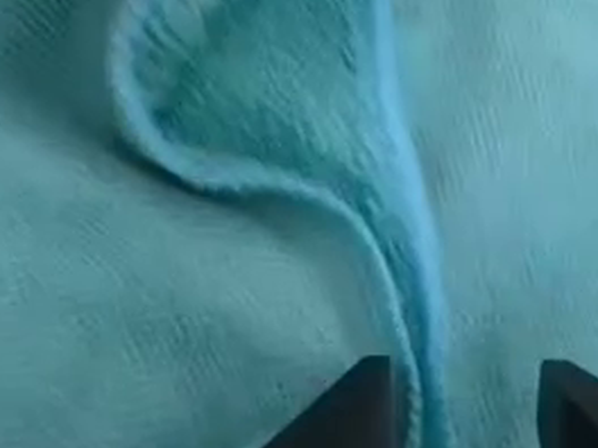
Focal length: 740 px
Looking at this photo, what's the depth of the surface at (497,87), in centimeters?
Approximately 14.4 centimeters.
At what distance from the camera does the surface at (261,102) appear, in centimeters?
Approximately 13.9 centimeters.
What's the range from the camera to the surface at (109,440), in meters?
Approximately 0.123 meters.
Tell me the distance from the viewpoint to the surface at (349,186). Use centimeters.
Approximately 13.3 centimeters.
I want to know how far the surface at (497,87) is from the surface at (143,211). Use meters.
Approximately 0.071 meters.
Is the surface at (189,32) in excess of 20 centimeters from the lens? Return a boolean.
False
